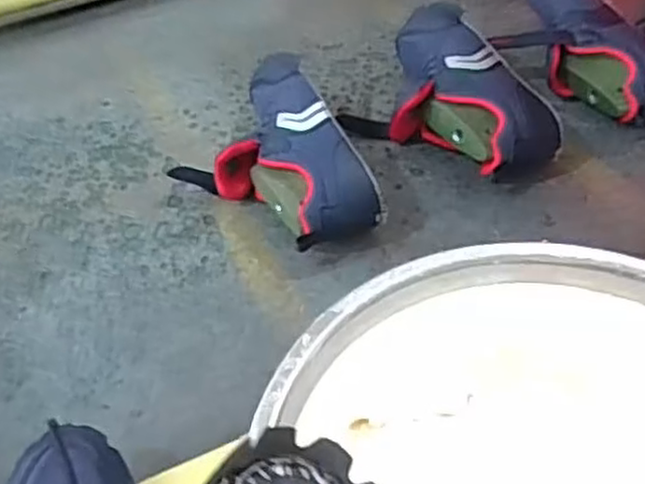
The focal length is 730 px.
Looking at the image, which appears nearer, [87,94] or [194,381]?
[194,381]

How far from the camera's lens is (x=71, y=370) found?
0.620 metres

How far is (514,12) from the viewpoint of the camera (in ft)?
3.277

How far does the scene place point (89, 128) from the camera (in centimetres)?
85.5

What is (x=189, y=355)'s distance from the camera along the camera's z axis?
0.624 m

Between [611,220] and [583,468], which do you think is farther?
[611,220]

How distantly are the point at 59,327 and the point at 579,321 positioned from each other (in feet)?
1.434

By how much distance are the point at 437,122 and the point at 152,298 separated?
343mm

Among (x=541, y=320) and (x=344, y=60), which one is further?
(x=344, y=60)

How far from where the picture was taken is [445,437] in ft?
1.421

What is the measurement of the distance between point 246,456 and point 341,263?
40.5cm

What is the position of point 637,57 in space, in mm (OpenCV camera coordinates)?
(339, -199, 808)

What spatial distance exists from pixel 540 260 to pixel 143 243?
0.394 metres

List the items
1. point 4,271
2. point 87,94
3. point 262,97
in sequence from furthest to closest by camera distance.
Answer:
point 87,94, point 262,97, point 4,271

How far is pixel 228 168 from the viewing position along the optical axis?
72.6 centimetres

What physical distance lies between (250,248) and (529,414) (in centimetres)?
34.0

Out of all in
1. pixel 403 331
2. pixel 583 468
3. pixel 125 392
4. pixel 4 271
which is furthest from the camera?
pixel 4 271

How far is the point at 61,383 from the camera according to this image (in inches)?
24.06

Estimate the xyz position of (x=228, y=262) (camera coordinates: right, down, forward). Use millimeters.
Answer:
(-90, 19, 696)

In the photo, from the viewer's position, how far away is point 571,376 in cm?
48.0

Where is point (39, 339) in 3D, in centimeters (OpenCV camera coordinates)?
(-25.2, 8.7, 64.2)

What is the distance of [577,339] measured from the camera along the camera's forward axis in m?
0.483

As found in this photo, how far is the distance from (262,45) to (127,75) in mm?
179
